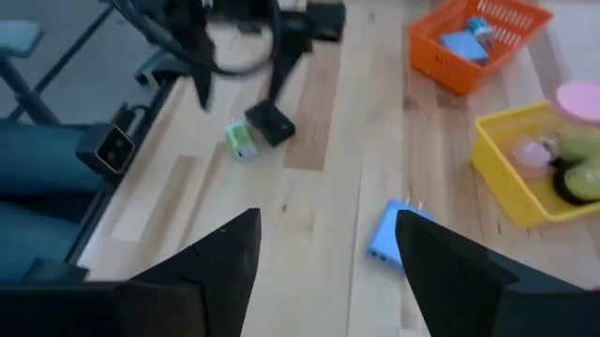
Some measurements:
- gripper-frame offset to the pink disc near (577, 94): 21.8 centimeters right / 2.7 centimeters up / 16.0 centimeters forward
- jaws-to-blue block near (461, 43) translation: 20.3 centimeters right / 7.3 centimeters up / 33.8 centimeters forward
